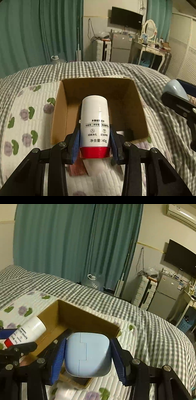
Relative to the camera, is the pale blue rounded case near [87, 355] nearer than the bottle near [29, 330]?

yes

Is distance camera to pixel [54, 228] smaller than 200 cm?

yes

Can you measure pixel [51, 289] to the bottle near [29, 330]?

Roughly 45.5 cm in a straight line.

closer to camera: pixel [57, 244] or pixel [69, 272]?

Pixel [57, 244] is in front.

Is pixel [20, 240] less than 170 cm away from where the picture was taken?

yes

